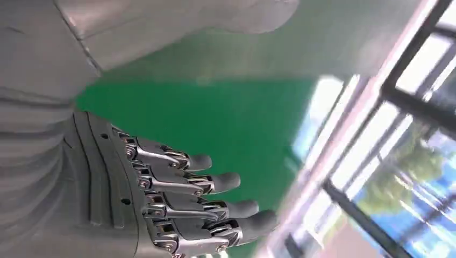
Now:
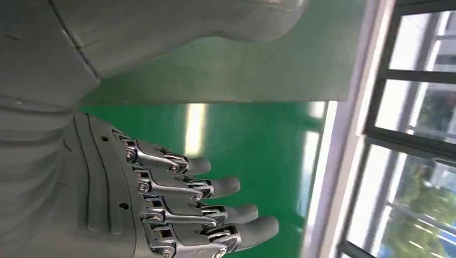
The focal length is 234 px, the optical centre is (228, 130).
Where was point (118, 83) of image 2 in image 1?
[151, 62]
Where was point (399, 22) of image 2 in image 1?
out of view
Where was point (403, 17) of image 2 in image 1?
out of view
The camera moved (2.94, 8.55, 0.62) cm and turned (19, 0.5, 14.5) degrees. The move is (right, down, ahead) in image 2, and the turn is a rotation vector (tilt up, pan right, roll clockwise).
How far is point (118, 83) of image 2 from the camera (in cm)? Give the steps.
In image 1: (151, 62)
Lens distortion: small
With the camera's turn undone = (151, 62) rotated by (-19, -0.5, -14.5) degrees = (146, 162)
Shift in y = 162 - 83 = 79 px
Pixels from centre = 162 - 130 = 32 px
Depth = (focal length · move down - pixels from centre · move ahead) / shift = (234 · 8.55 - 32 · 0.62) / 79 = (2000.7 - 19.84) / 79 = 1980.86 / 79 = 25.1 cm
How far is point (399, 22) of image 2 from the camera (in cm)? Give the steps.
In image 1: out of view, so can't triangulate
Depth ≈ 217.0 cm
